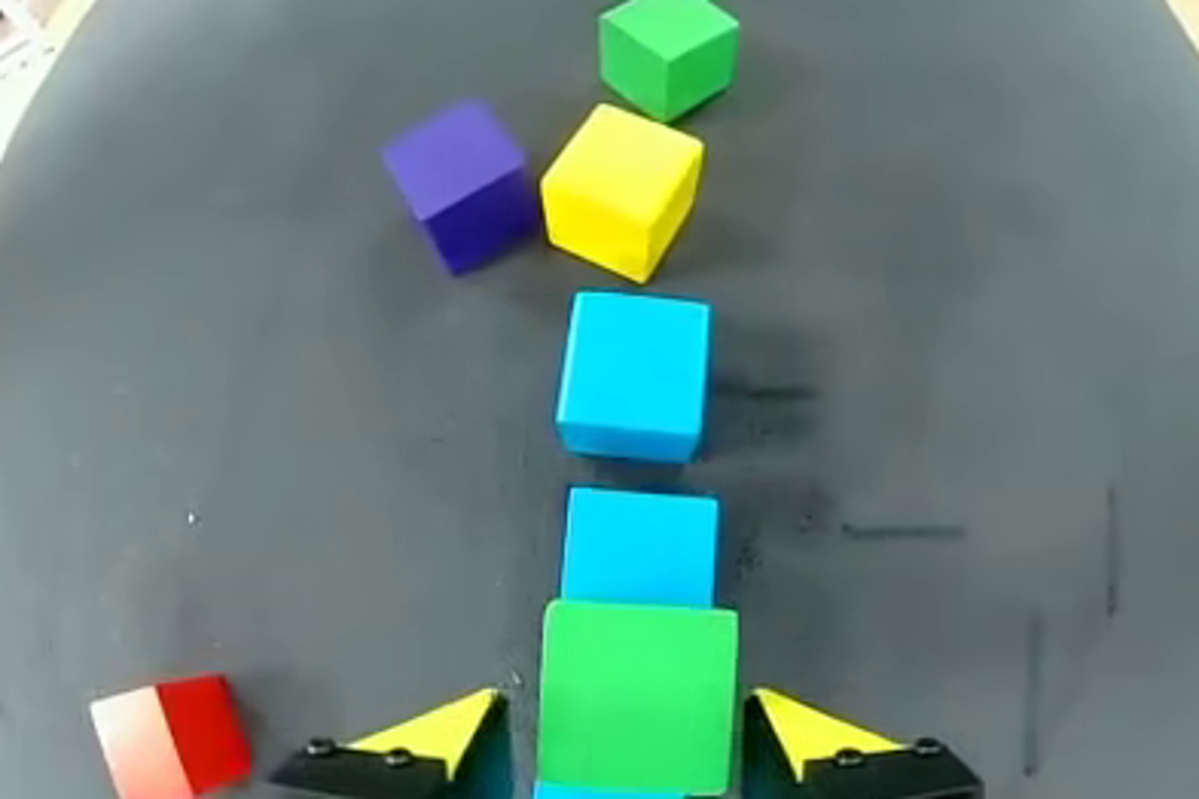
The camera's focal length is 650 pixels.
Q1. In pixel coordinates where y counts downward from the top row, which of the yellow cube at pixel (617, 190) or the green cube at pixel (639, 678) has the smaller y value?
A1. the yellow cube

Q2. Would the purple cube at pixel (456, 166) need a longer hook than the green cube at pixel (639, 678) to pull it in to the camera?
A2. yes

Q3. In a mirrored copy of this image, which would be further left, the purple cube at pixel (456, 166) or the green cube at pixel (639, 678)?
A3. the green cube

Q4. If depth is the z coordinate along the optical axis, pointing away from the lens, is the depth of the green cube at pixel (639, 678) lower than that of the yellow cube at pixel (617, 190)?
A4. yes

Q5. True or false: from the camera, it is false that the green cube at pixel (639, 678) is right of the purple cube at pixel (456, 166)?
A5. false

